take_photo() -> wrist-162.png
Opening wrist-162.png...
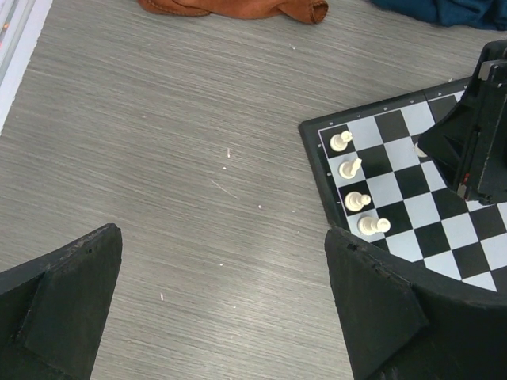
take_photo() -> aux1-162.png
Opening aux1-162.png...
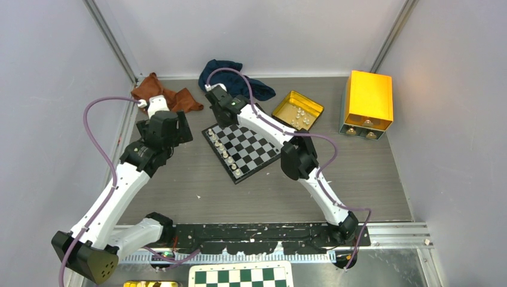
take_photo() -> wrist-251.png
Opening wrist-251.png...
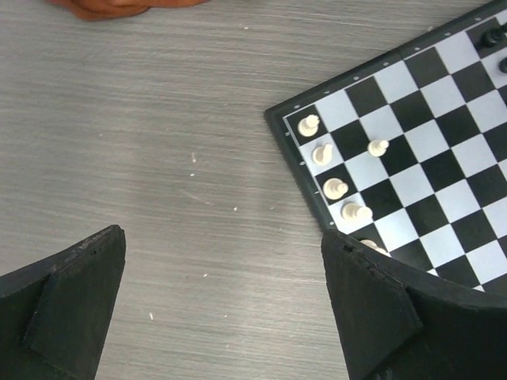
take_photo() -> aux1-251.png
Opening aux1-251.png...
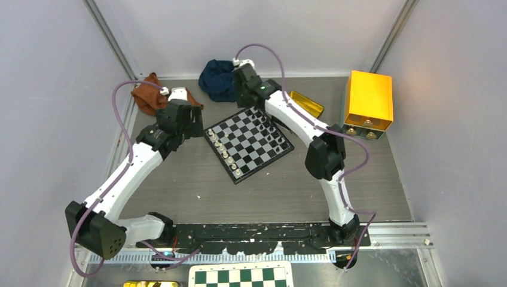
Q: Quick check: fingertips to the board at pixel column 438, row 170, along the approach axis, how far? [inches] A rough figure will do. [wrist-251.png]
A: 5
